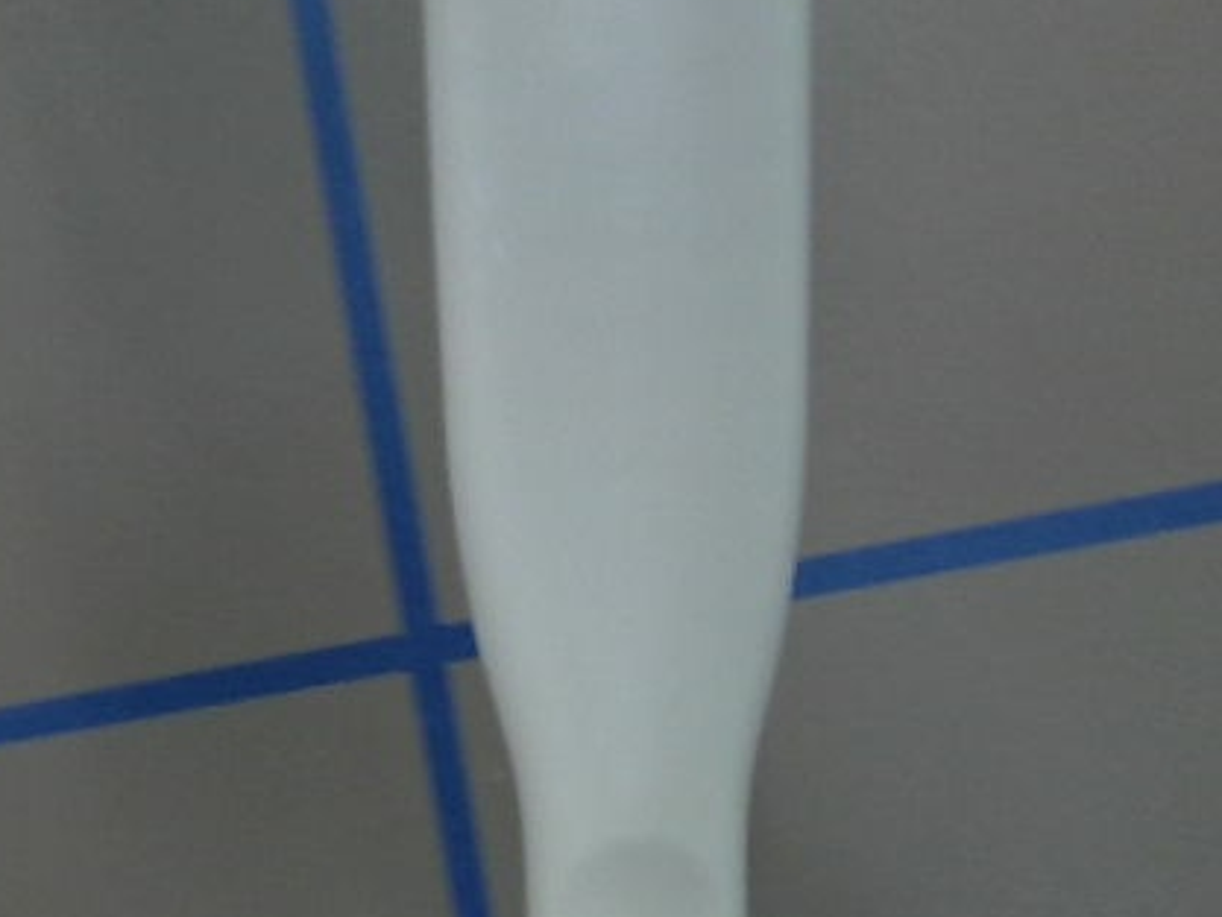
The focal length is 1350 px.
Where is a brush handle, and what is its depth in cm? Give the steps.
Location: (616, 45)
Edges: (473, 609), (783, 609)
Size in pixels = 783 - 473 = 310 px
Physical size: about 2.7 cm
Distance = focal length * physical size / size in pixels = 1350 * 2.7 / 310 = 11.8 cm
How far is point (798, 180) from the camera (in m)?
0.115
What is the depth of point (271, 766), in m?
0.355
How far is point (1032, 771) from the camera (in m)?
0.336
